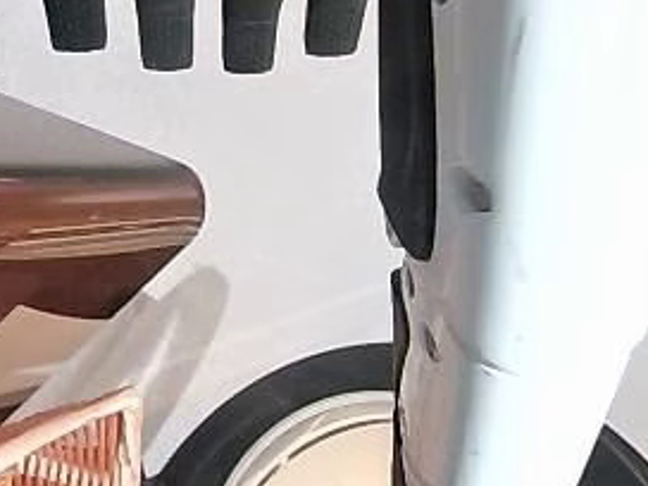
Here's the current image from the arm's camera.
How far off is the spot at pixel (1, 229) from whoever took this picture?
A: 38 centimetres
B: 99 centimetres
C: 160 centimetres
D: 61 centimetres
A

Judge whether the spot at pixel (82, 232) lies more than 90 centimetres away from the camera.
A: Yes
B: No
B

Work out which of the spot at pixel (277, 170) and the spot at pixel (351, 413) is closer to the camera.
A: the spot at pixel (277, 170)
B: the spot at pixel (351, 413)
B

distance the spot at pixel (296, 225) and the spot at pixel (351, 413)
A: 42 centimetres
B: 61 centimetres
B

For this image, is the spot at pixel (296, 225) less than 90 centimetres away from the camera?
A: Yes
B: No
B

